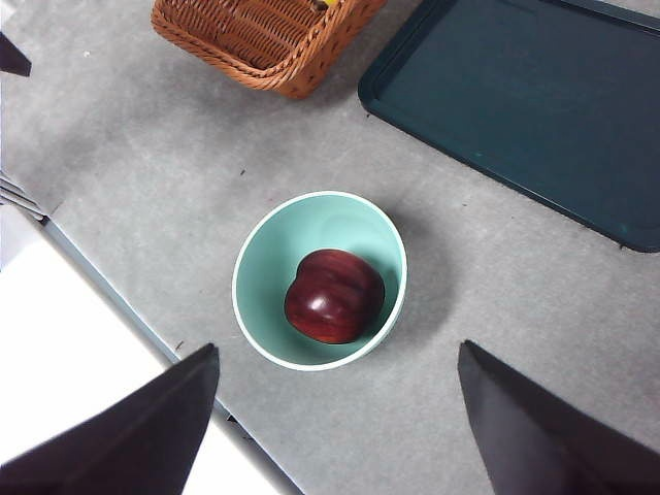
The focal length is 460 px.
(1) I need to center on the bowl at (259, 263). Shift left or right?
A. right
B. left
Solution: B.
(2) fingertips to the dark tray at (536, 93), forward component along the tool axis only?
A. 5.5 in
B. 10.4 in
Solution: B.
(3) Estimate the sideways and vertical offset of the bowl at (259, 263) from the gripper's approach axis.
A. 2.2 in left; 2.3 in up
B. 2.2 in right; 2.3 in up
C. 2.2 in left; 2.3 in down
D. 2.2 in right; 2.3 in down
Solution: C.
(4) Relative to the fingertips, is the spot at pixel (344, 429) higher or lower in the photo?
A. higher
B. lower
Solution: B.
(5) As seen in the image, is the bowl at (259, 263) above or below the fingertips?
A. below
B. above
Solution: B.
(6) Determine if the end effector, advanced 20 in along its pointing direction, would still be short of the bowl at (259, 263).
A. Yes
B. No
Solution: B.
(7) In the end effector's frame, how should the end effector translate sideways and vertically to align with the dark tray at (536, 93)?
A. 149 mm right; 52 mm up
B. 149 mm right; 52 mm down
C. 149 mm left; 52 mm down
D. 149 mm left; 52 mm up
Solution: A.
